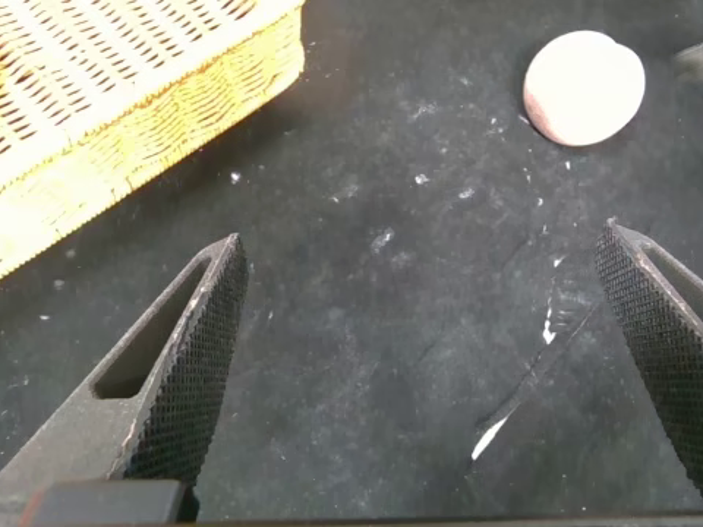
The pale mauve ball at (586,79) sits 0.282 meters from the camera.
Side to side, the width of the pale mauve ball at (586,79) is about 0.069 meters.
